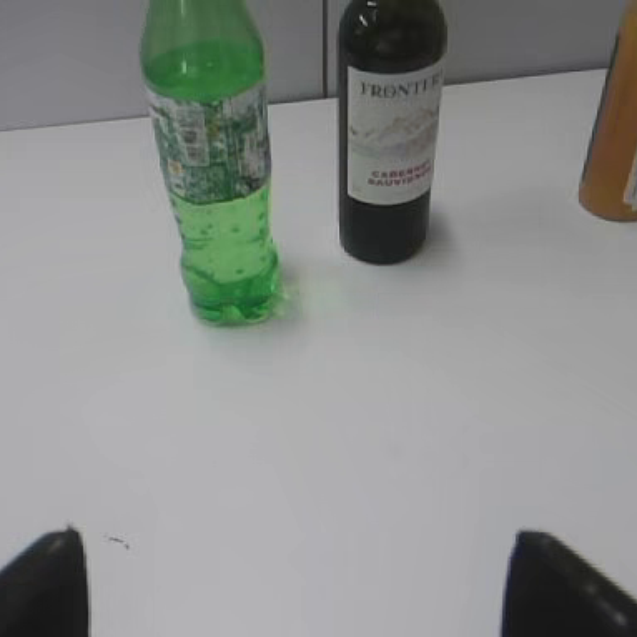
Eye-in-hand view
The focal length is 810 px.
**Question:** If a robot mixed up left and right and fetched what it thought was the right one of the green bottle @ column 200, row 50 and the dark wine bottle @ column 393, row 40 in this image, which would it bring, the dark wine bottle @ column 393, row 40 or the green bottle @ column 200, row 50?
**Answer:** The green bottle.

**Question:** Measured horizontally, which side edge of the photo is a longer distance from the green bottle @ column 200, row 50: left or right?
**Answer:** Right.

